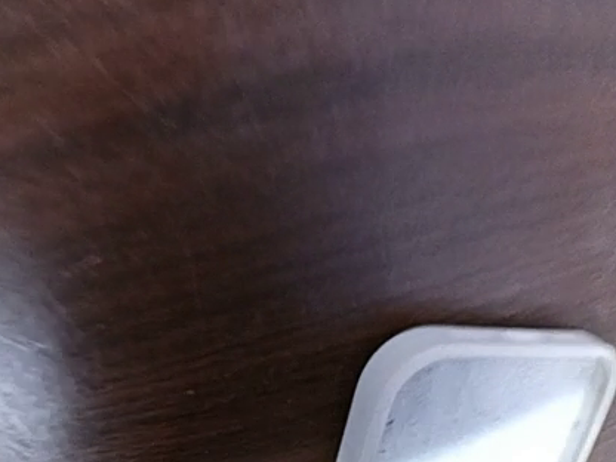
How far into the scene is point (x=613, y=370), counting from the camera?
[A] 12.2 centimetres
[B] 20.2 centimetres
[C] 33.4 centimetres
A
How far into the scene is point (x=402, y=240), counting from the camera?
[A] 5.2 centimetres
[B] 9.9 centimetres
B
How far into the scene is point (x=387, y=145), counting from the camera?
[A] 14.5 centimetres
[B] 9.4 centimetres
B
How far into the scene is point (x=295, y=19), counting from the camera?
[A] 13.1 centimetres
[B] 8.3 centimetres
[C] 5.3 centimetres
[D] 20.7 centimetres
B
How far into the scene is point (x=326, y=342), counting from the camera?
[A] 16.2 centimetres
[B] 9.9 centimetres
B
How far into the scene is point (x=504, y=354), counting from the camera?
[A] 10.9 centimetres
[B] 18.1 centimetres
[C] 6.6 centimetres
A
